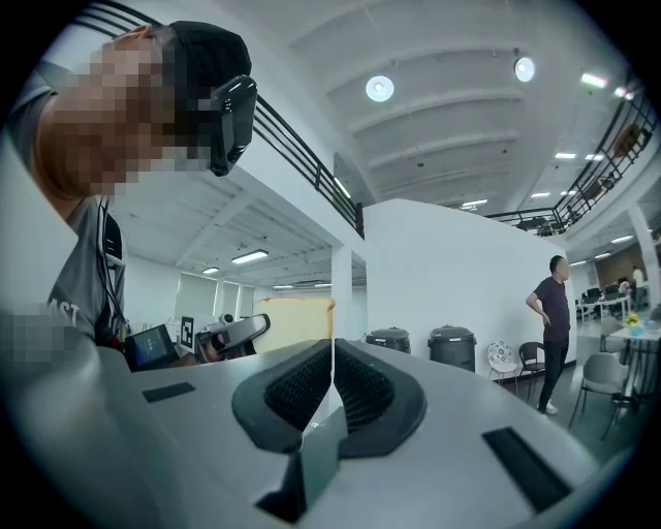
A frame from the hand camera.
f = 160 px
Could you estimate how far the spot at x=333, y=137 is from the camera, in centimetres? 280.0 cm.
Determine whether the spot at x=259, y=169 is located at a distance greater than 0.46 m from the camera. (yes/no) Yes.
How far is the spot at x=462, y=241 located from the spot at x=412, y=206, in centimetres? 115.3 cm.
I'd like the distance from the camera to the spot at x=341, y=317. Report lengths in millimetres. 2032 mm.
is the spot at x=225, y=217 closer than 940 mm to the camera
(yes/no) No.
